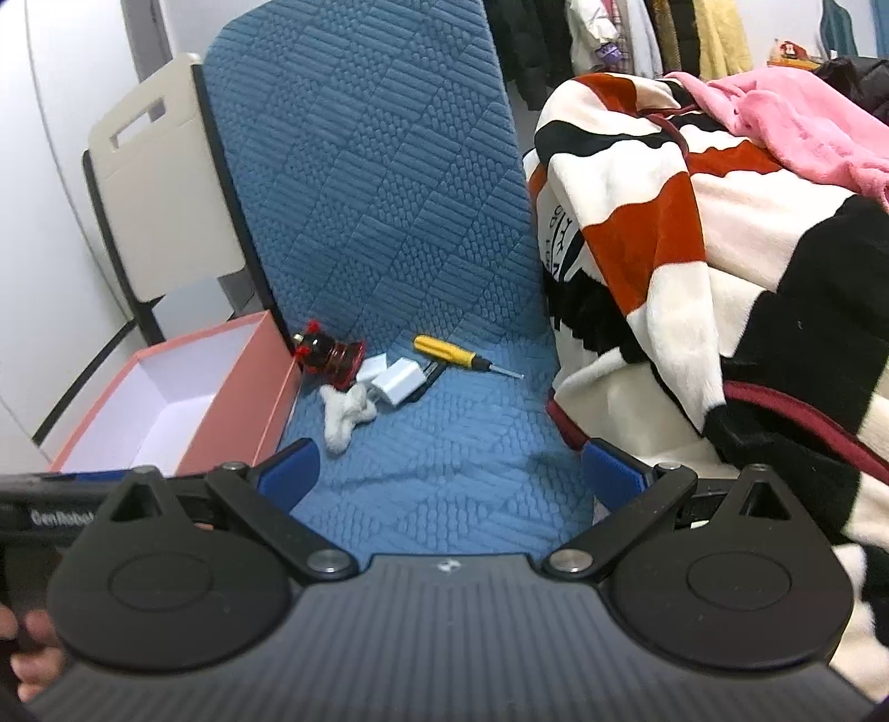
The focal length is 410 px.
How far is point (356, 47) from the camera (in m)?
0.371
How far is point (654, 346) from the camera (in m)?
0.207
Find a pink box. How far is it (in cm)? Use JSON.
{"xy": [195, 402], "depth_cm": 62.0}
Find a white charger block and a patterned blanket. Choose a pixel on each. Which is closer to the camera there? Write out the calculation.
White charger block: at (403, 377), depth ≈ 48.2 cm
Patterned blanket: at (720, 279), depth ≈ 20.2 cm
Depths: 20.2 < 48.2
Answer: patterned blanket
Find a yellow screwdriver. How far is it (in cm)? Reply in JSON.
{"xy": [439, 349], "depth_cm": 52.6}
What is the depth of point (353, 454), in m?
0.451
